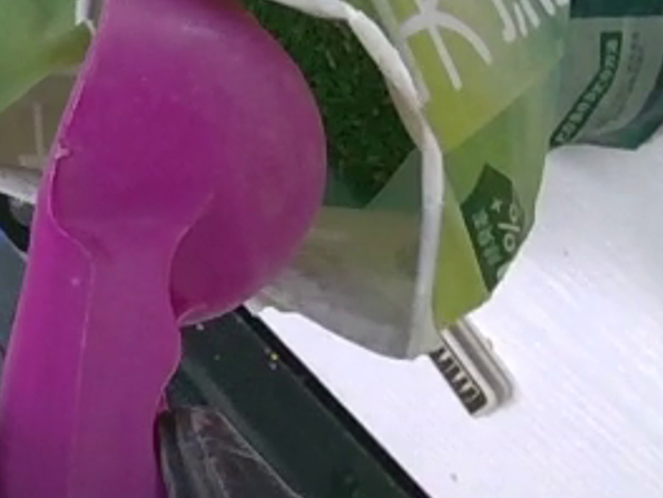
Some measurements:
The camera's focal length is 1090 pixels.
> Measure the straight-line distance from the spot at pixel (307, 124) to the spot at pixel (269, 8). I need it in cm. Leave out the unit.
2.6
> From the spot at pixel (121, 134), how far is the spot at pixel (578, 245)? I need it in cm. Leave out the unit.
25.9
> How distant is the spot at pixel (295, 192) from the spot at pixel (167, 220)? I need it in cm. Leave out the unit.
2.7
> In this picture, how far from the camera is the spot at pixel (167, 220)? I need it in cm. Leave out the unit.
15.8
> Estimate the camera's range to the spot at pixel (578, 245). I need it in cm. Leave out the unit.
39.6
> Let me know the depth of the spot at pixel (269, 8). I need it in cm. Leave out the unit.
19.4
